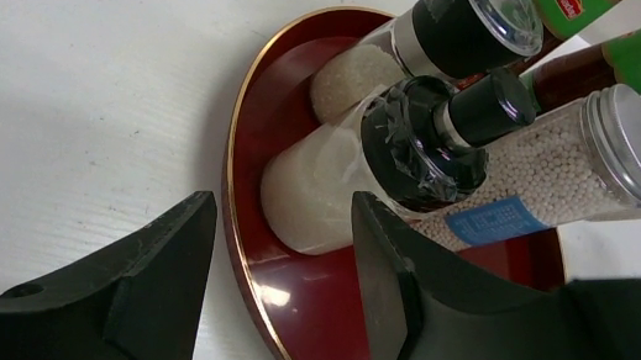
[request] Which of the two, the round red tray at (301, 298) or the black cap at (494, 107), is further from the camera? Tell me briefly.
[reply] The round red tray, I'd say.
[request] What's the actual width across the black cap at (494, 107)? Roughly is fine. Tell me briefly.
[reply] Probably around 30 mm.
